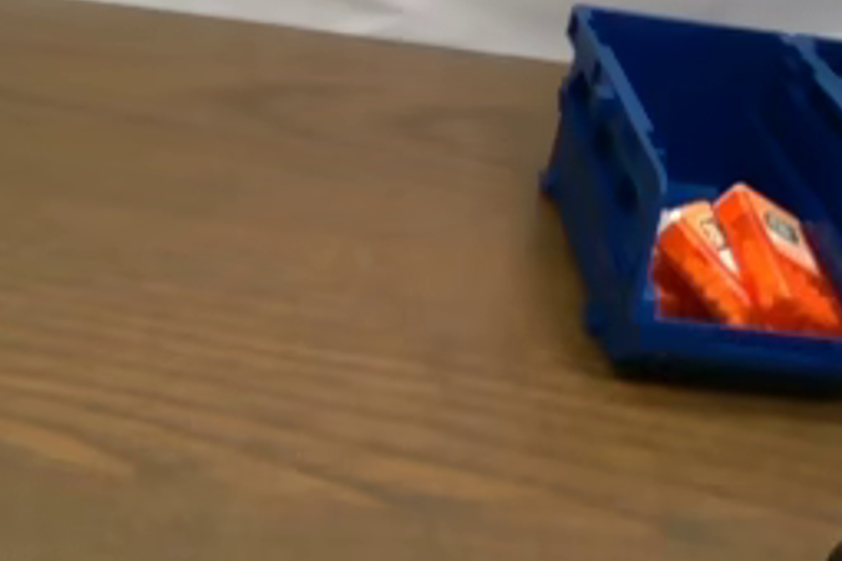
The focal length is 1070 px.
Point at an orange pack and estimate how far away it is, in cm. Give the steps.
Location: (794, 292)
Edges: (741, 187), (805, 331)
Apparent size = sqrt((805 - 741)^2 + (331 - 187)^2) = 158 px
Actual size ≈ 5.7 cm
Distance from the camera = focal length * actual size / apparent size = 1070 * 5.7 / 158 = 38.6 cm
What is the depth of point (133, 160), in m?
0.477
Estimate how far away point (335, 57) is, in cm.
58.9
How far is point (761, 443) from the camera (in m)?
0.362
